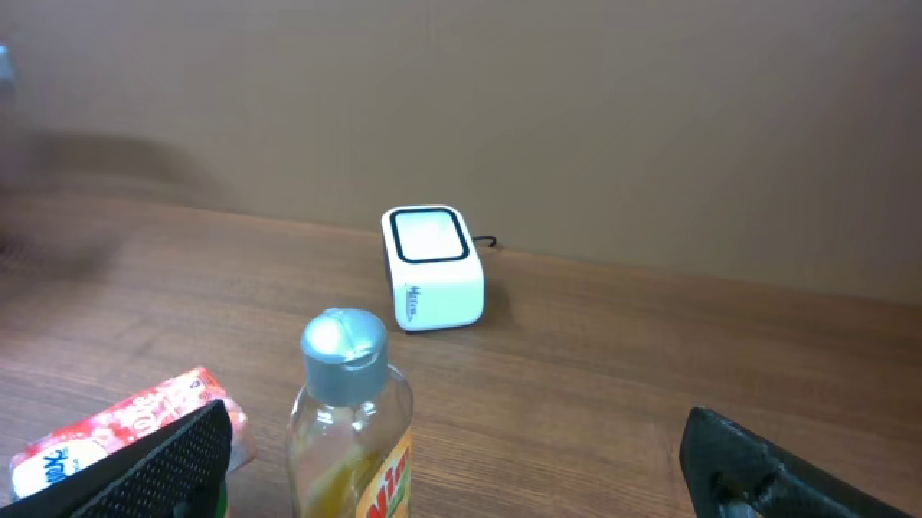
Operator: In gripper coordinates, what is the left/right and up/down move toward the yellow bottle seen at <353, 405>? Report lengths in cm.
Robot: left by 3.8 cm, then down by 4.9 cm
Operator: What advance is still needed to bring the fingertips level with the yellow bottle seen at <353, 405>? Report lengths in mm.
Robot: 61 mm
